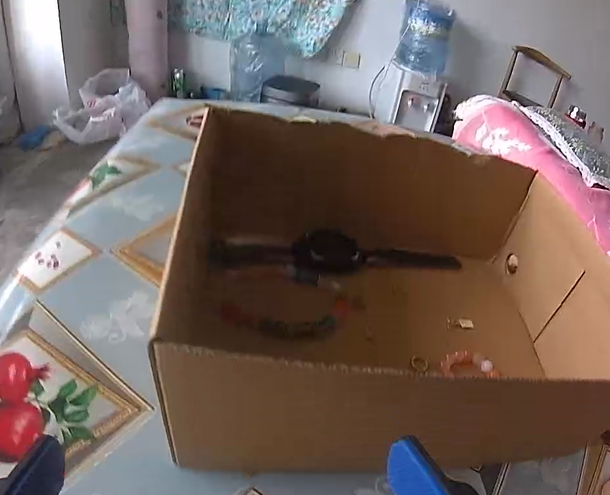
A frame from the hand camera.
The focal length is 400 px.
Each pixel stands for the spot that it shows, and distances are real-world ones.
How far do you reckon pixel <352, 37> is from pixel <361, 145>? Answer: 187.1 cm
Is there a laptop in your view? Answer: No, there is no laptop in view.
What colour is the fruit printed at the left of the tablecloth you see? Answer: Red
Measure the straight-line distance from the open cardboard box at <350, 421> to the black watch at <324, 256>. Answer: 17.8 cm
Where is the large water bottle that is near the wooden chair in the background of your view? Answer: It is on top of the water dispenser.
